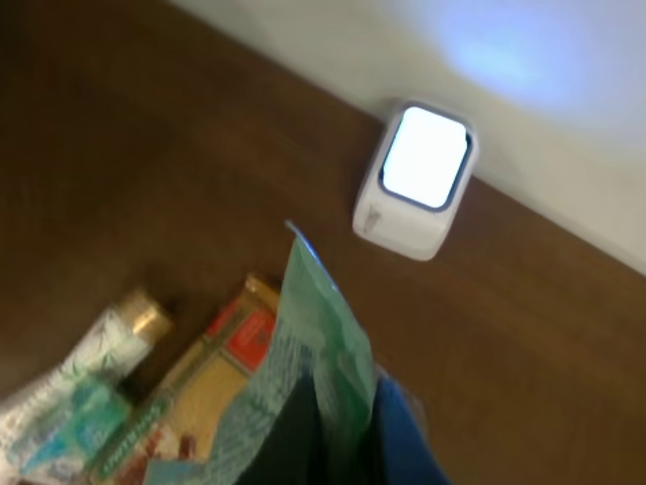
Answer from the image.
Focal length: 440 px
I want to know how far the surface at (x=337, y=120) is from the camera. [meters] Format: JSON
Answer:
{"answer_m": 0.526}
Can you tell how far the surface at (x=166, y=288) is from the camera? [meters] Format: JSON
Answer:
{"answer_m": 0.431}
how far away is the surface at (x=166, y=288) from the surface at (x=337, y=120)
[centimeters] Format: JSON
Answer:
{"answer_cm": 27.3}
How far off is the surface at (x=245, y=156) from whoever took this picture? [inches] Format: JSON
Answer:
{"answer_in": 19.6}
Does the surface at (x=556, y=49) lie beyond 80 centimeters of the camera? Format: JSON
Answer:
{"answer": false}
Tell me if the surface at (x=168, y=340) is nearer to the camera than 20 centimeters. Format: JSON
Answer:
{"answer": false}
